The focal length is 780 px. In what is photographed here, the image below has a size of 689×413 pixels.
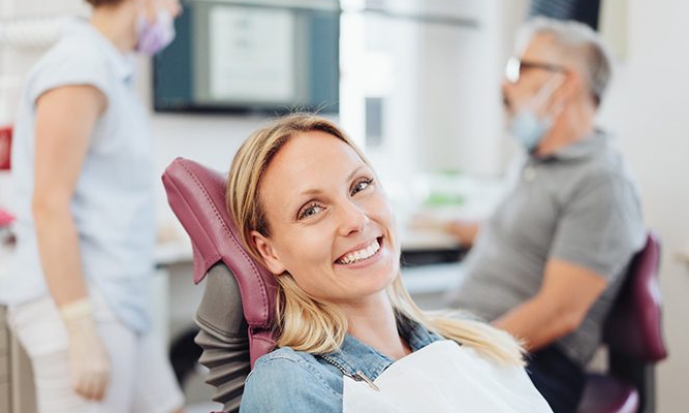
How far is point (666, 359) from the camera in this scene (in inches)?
66.4

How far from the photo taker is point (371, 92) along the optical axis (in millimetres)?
3138

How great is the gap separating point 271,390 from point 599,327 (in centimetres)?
115

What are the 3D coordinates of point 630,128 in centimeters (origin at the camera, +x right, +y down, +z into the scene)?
(75, -20, 203)

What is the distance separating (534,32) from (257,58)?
46.6 inches

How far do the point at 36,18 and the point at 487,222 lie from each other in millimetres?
1176

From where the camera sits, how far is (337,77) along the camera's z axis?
2.91m

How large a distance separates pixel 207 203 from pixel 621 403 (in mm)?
1078

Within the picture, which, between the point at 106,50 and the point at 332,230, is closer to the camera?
the point at 332,230

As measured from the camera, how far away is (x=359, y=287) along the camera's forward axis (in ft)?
3.23

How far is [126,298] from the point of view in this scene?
51.5 inches

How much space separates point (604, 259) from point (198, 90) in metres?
1.58

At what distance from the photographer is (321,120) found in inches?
41.8

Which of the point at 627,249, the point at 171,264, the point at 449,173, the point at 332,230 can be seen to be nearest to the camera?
the point at 332,230

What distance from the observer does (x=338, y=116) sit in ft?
9.00

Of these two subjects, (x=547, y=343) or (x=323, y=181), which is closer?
(x=323, y=181)

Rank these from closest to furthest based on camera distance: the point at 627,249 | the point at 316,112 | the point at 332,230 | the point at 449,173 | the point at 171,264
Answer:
the point at 332,230 → the point at 316,112 → the point at 627,249 → the point at 171,264 → the point at 449,173

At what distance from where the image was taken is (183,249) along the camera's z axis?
2.37 metres

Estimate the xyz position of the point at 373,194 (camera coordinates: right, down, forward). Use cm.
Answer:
(4, -2, 104)

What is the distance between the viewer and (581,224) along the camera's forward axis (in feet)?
5.59

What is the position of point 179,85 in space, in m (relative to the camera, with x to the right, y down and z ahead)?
(-0.57, -0.42, 2.67)

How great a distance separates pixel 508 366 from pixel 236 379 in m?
0.38

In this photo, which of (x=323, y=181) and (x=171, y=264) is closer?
(x=323, y=181)
